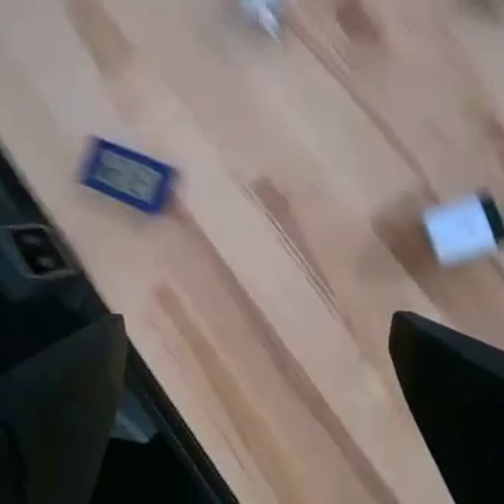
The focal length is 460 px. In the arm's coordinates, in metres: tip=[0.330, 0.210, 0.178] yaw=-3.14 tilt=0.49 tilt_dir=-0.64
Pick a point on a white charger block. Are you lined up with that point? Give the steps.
White charger block: pixel (462, 223)
Spot straight below the gripper: (360, 262)
Error right in the image: about 0.054 m
Error up in the image: about 0.024 m
Image right, in the arm's axes = (cos(yaw), sin(yaw)) = (cos(-3.14), sin(-3.14)) = (-1.000, -0.002)
Image up, in the arm's axes = (-sin(yaw), cos(yaw)) = (0.002, -1.000)
Move = error right * image right + error up * image up = 0.054 * (-1.000, -0.002) + 0.024 * (0.002, -1.000) = (-0.054, -0.024) m
New position = tip + move = (0.330, 0.210) + (-0.054, -0.024) = (0.276, 0.186) m
Length of the move = sqrt((-0.054)^2 + (-0.024)^2) = 0.059 m
Lined up (within 0.02 m)? 0.059 >= 0.02, so no
